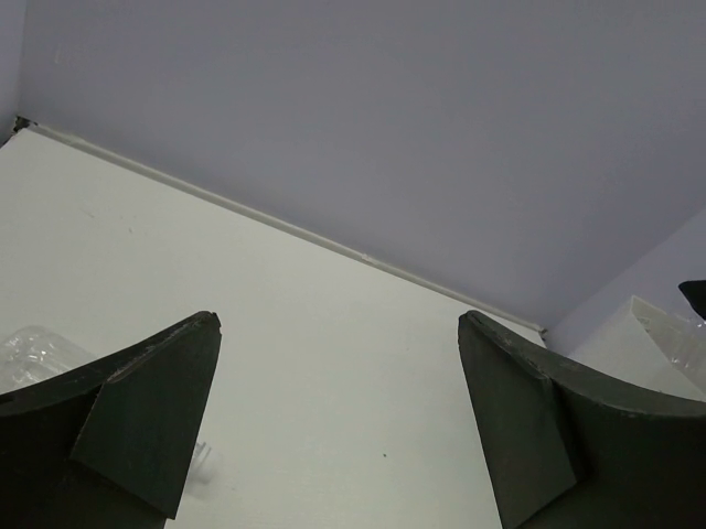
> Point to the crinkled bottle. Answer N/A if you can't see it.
33,347
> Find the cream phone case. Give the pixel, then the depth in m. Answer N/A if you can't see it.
N/A
